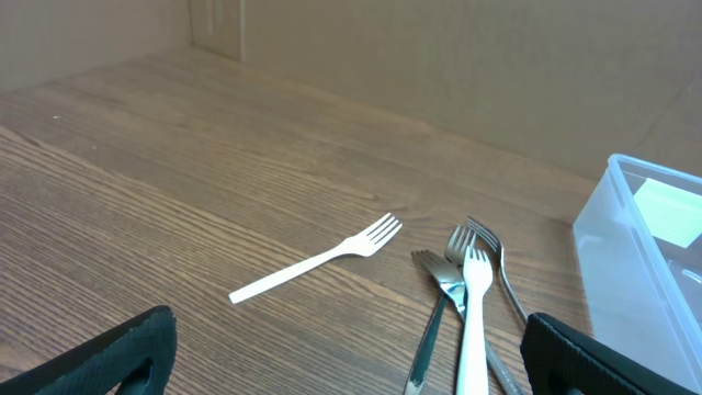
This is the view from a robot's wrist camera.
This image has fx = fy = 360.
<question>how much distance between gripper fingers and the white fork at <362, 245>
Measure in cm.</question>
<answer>24.7 cm</answer>
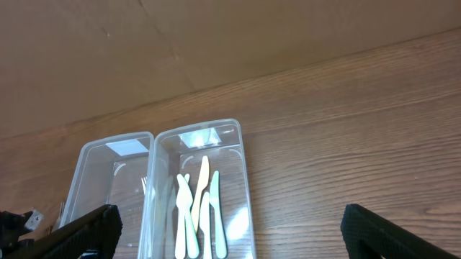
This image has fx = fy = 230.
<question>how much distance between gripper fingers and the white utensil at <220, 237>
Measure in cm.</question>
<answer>39.9 cm</answer>
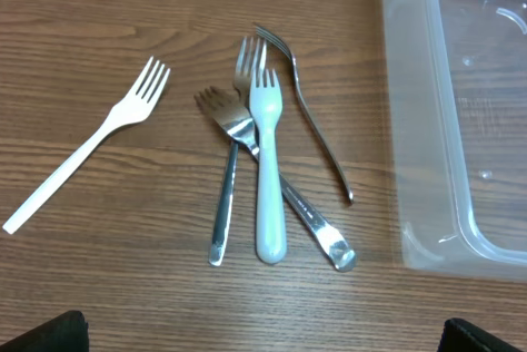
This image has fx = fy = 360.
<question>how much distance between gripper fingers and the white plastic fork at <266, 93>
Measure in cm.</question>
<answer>22.4 cm</answer>
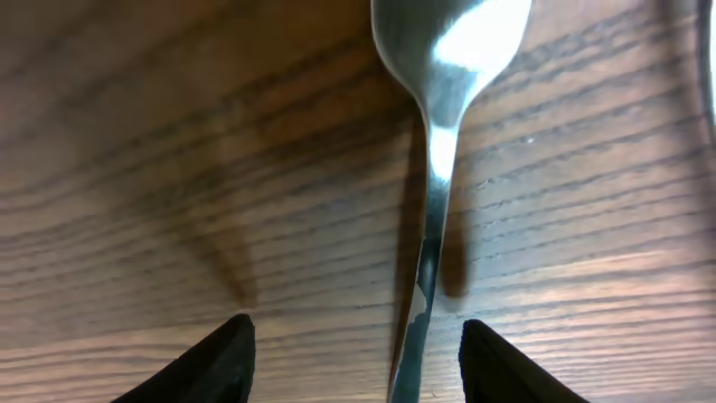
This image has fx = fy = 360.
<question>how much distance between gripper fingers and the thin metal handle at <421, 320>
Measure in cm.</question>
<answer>2.0 cm</answer>
